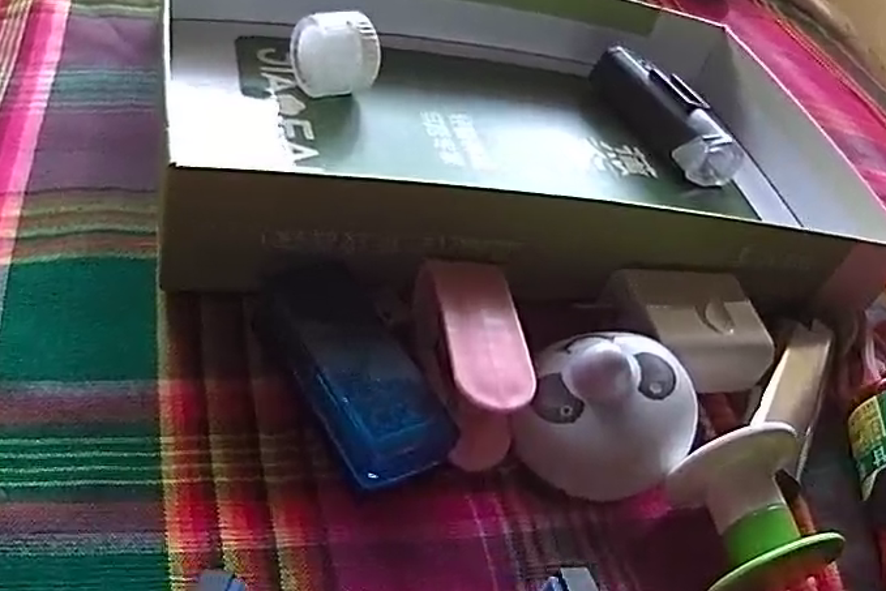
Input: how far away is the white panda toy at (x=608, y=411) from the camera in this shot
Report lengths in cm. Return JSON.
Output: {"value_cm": 16.7}
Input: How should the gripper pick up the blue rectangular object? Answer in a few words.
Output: Grip it gently across its narrow sides.
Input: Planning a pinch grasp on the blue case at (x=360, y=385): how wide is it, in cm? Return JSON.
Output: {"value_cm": 2.4}
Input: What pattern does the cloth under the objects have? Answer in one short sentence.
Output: The cloth has a colourful pattern of stripes and checks.
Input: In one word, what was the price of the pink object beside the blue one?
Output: Unknown
